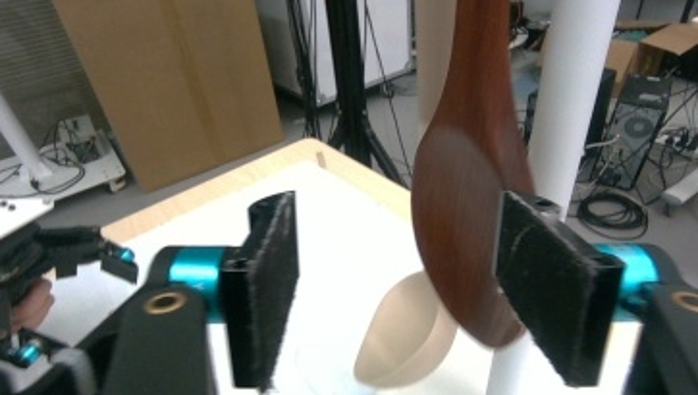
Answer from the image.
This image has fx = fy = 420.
[request] How much larger is the depth of the spot at [76, 128] than that of the spot at [20, 276]? Answer in meters. Use a full sentence.
[reply] From the viewpoint, the spot at [76, 128] is farther than the spot at [20, 276] by approximately 1.8 m.
[request] The spot at [324, 130] — depth? Answer in meters. Use a full sentence.
[reply] From the look of it, the spot at [324, 130] is 2.2 m from the camera.
[request] For this image, is the spot at [220, 230] less than 0.91 m away from the camera?
[reply] yes
[request] From the camera's point of view, is the spot at [635, 143] more than 0.6 m away?
[reply] yes
[request] What's nearer the camera in this picture, the spot at [147, 105] or the spot at [47, 126]? Use a full sentence.
[reply] Looking at the spot at [147, 105] and the spot at [47, 126], the camera sits closer to the spot at [147, 105].
